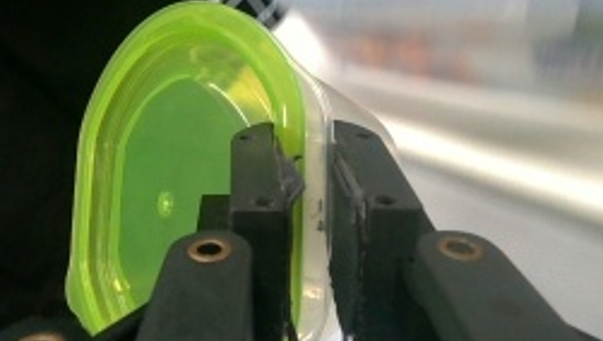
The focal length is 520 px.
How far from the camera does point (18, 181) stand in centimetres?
114.4

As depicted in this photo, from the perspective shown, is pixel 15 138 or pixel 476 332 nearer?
pixel 476 332

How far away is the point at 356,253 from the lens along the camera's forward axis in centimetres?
8.2

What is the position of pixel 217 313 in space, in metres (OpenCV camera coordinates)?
(-0.010, 0.017, 0.062)

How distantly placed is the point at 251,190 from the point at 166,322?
0.031m

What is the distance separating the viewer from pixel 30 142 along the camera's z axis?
1129mm

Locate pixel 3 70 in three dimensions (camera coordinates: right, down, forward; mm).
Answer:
(-635, -212, 1050)

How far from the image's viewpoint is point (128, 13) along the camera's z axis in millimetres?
1129

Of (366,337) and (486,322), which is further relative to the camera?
(366,337)

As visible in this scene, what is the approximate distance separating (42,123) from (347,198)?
1.201 meters

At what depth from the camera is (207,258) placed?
73 millimetres

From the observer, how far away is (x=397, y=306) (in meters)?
0.083

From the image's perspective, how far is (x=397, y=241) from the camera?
0.266 ft

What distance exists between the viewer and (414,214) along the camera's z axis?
3.17 inches

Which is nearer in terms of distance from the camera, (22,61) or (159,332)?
(159,332)

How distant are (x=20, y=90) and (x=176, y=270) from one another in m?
1.186

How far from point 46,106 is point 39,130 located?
0.192 ft

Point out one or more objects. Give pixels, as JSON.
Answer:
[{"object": "lime-green bowl", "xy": [169, 198]}]
